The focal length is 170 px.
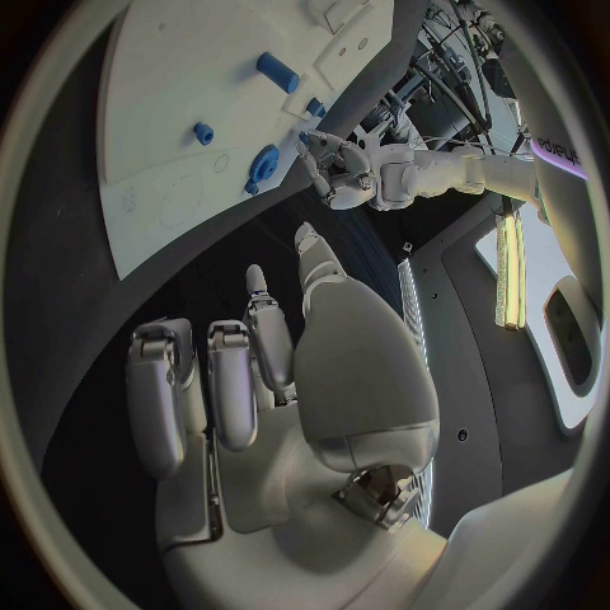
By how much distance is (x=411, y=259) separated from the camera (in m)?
2.54

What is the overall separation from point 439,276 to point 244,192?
2631 mm

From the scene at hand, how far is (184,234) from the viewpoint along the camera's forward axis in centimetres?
24.0

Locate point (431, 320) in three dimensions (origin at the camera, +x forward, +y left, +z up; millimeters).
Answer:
(1813, -1681, -173)

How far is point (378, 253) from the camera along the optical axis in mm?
2154

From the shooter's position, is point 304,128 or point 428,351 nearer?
point 304,128

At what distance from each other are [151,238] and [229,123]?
13.5 centimetres

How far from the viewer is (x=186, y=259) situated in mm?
283

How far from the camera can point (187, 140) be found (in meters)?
0.11

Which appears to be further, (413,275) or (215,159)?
(413,275)

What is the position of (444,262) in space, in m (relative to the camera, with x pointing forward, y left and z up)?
(1.905, -2.053, 0.476)

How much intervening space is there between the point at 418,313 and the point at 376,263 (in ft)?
2.78

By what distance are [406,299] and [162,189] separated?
2.83 m

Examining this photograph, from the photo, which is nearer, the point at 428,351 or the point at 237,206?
the point at 237,206

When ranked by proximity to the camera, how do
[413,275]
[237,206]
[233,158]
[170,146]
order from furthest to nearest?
1. [413,275]
2. [237,206]
3. [233,158]
4. [170,146]

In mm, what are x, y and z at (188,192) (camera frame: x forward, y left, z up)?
(161, 131, 106)

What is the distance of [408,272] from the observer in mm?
2488

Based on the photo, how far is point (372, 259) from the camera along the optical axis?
1933 millimetres

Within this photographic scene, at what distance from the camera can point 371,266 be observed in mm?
1857

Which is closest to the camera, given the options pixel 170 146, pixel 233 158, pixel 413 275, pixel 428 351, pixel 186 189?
pixel 170 146

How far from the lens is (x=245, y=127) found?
0.519 ft

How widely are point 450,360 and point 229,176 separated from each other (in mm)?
2150

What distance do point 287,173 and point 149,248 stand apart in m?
0.40
